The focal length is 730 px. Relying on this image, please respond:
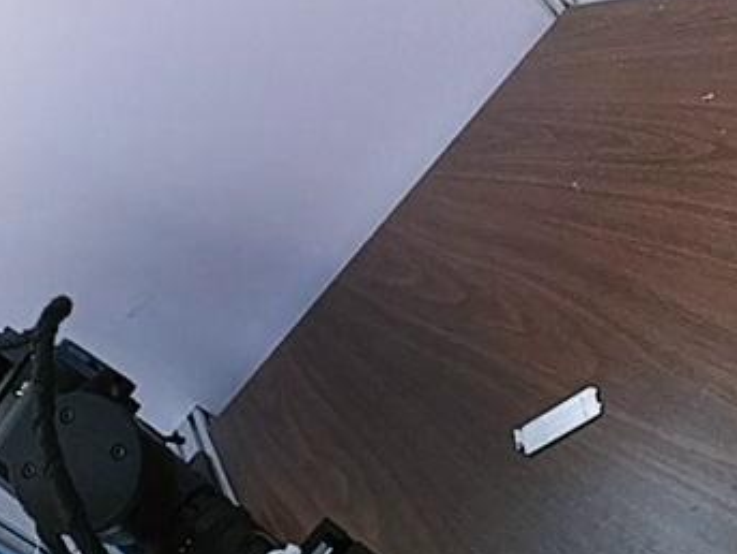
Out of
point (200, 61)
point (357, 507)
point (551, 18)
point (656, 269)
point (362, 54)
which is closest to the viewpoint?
point (656, 269)

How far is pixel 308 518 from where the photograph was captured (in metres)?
0.563

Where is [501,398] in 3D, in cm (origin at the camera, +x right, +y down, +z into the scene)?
(9.4, 8.3, 50.3)

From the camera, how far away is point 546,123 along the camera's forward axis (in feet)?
2.386

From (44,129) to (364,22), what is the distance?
39.9 centimetres

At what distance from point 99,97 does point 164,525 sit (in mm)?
595

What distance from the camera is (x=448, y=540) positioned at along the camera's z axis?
0.442 metres

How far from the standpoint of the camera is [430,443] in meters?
0.522

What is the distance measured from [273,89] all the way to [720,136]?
0.509m

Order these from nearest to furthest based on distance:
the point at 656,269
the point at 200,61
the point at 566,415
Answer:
the point at 566,415, the point at 656,269, the point at 200,61

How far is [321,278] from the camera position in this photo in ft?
2.952

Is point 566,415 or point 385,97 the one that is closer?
point 566,415

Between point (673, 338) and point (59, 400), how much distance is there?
1.141ft

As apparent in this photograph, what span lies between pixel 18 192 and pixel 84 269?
11.9cm

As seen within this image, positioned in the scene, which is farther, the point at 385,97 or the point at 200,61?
the point at 385,97

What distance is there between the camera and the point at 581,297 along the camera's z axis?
0.513 meters

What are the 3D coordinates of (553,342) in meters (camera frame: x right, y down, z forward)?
(0.130, 0.044, 0.502)

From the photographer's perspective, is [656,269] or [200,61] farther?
[200,61]

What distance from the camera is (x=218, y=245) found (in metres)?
0.843

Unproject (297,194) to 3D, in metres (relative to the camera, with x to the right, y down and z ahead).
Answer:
(-0.084, -0.099, 0.866)

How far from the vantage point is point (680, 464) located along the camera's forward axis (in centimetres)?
35.8

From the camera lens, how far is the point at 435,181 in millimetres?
830

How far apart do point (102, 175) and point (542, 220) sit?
1.575 feet
